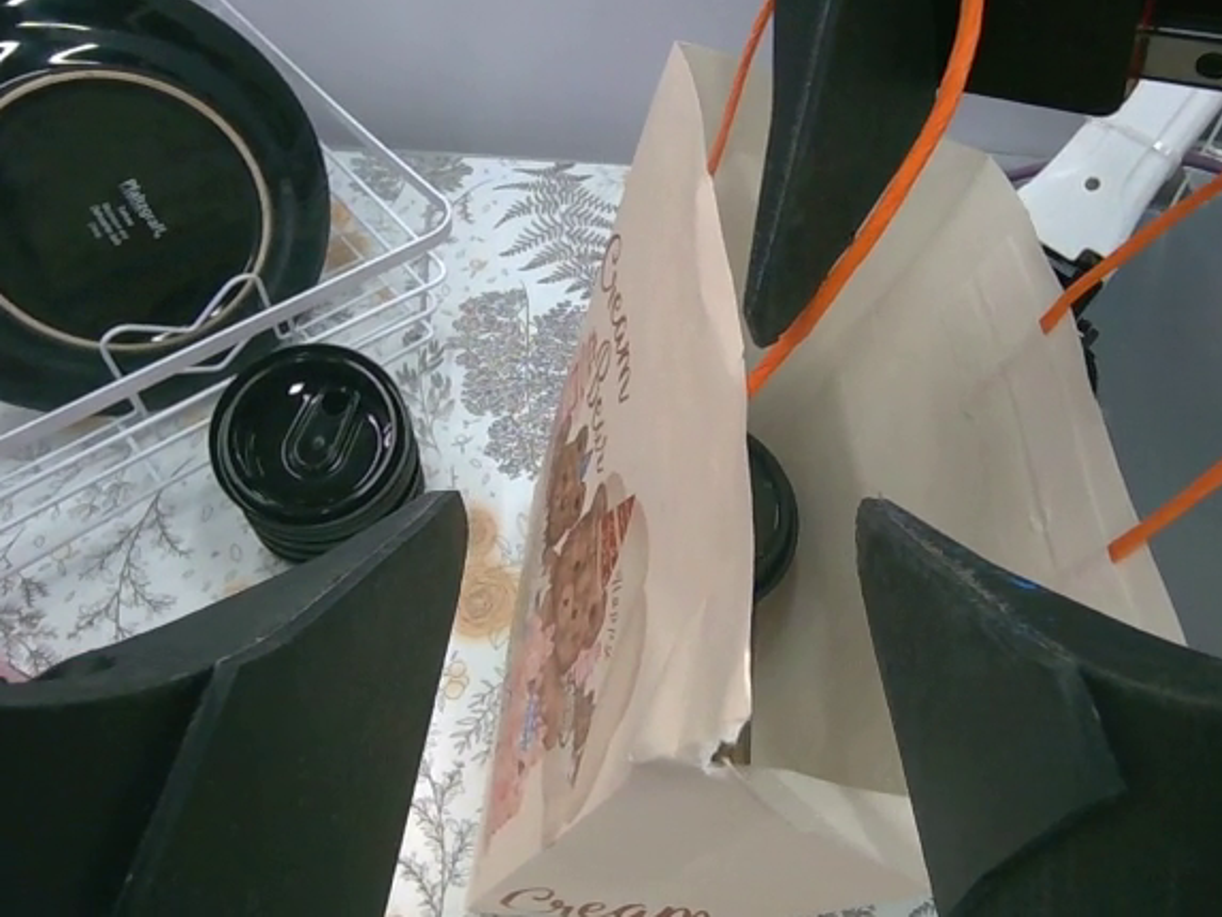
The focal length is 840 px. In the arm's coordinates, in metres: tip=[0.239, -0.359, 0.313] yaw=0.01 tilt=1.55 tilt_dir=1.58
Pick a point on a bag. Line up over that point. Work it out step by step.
Bag: at (930, 399)
Where the gripper would land: (594, 851)
Offset right in the image ≈ 0.103 m
Offset up in the image ≈ 0.107 m
Image right, in the arm's axes = (cos(yaw), sin(yaw)) = (cos(0.01), sin(0.01)) = (1.000, 0.010)
Image up, in the arm's axes = (-sin(yaw), cos(yaw)) = (-0.010, 1.000)
Move = offset right × image right + offset up × image up = 0.103 × (1.000, 0.010) + 0.107 × (-0.010, 1.000) = (0.102, 0.108) m
Goal = tip + move = (0.239, -0.359) + (0.102, 0.108) = (0.341, -0.251) m
Distance to move = √(0.102² + 0.108²) = 0.149 m
Lined up to begin with (within 0.02 m)? 0.149 ≥ 0.02, so no
